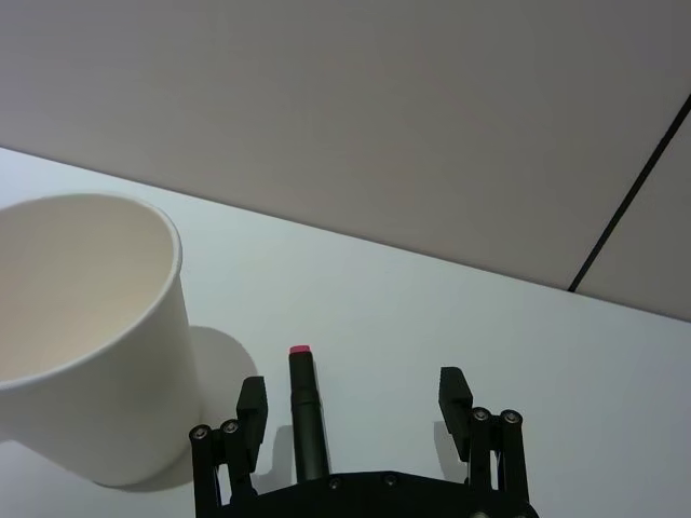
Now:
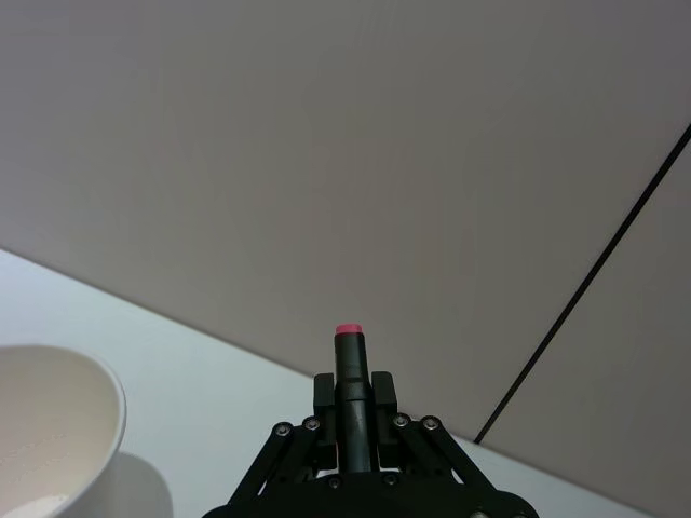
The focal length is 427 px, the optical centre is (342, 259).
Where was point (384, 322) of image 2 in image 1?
[456, 163]
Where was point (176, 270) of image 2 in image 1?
[224, 149]
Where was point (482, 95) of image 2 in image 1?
out of view
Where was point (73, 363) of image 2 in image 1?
[124, 208]
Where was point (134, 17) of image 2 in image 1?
out of view
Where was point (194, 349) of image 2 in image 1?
[257, 230]
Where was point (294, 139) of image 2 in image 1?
out of view
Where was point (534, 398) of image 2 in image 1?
[644, 226]
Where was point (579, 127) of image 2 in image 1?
out of view
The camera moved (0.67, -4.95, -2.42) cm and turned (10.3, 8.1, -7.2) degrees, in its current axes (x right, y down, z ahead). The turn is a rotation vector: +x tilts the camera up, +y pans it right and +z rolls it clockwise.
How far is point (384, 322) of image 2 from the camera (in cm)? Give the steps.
Same point in image 1: (456, 163)
Lens distortion: small
Corrected for the turn = (456, 163) rotated by (-10.3, -8.1, 7.2) degrees = (397, 253)
Parallax in y = 253 - 322 = -69 px
Pixels from centre = 253 - 259 = -6 px
Depth = (focal length * move down - pixels from centre * move ahead) / parallax = (427 * (-4.95) - (-6) * (-2.42)) / (-69) = (-2113.65 - 14.52) / (-69) = -2128.17 / (-69) = 30.8 cm
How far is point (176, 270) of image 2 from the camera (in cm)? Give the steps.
Same point in image 1: (224, 149)
Lens distortion: small
Corrected for the turn = (224, 149) rotated by (-10.3, -8.1, 7.2) degrees = (172, 207)
Parallax in y = 207 - 270 = -63 px
Pixels from centre = 207 - 259 = -52 px
Depth = (focal length * move down - pixels from centre * move ahead) / parallax = (427 * (-4.95) - (-52) * (-2.42)) / (-63) = (-2113.65 - 125.84) / (-63) = -2239.49 / (-63) = 35.5 cm
